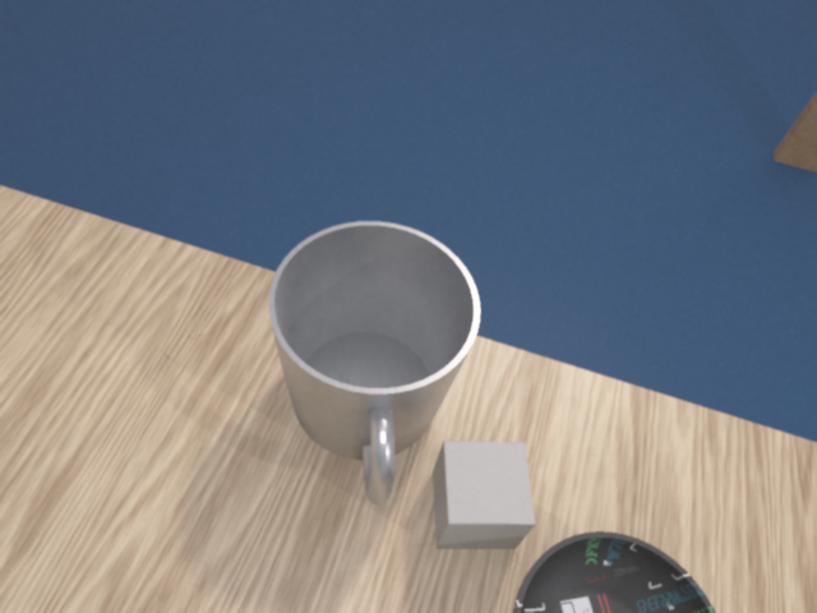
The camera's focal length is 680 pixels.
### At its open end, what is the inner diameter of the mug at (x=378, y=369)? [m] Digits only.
0.088

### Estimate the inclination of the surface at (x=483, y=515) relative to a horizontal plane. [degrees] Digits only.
0

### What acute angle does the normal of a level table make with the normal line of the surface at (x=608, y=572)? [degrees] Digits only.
38

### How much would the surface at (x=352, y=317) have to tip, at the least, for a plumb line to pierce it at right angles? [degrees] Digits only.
85

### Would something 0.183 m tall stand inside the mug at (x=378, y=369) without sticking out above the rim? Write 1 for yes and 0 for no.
0

